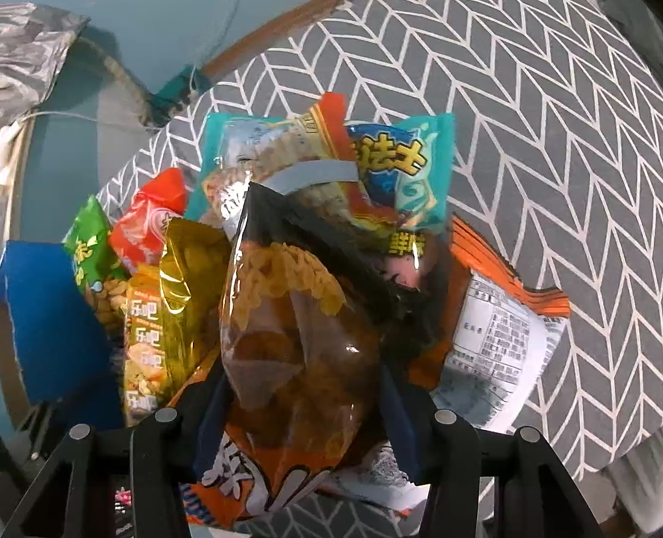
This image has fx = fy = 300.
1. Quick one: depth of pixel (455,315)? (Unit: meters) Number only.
0.100
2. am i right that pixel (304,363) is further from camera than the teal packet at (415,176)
No
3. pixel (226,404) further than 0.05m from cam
Yes
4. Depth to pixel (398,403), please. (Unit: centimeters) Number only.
8.2
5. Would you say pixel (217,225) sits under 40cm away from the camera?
Yes
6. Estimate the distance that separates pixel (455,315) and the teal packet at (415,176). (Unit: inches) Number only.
2.8
